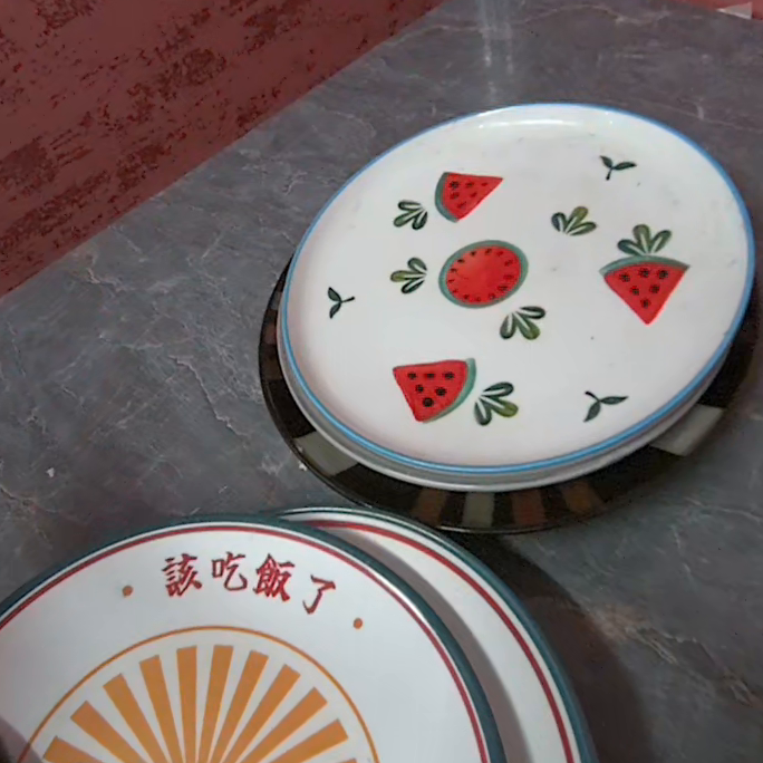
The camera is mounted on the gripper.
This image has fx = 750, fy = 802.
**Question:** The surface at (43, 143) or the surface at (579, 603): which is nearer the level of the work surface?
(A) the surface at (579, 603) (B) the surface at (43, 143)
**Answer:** (A) the surface at (579, 603)

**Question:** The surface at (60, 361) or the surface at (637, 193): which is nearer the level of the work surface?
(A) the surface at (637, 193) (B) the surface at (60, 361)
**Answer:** (B) the surface at (60, 361)

